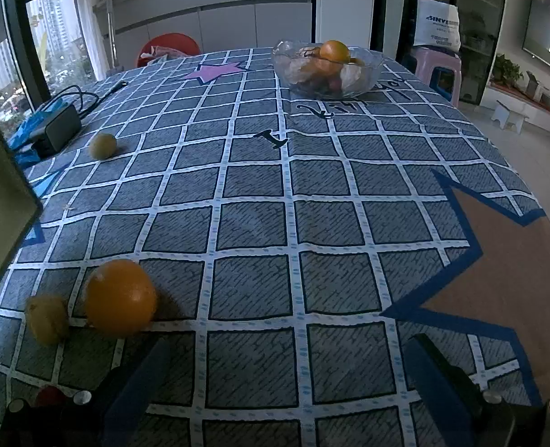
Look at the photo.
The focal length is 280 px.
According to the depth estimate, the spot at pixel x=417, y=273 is 5.0 inches from the camera.
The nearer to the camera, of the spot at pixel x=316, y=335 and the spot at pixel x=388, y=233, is the spot at pixel x=316, y=335.
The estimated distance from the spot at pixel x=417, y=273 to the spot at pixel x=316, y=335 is 2.5 inches.
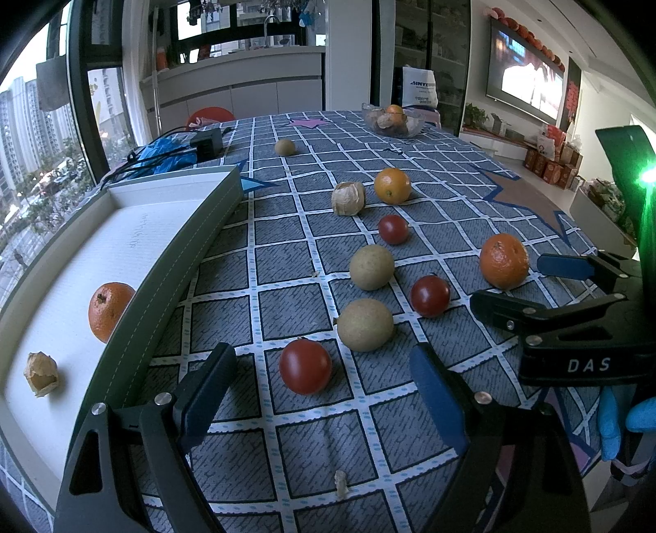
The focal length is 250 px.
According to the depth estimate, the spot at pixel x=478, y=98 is 67.0 inches from the camera.
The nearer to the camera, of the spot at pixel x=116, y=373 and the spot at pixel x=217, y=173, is the spot at pixel x=116, y=373.
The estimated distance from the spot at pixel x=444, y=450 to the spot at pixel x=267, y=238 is 6.8 inches.
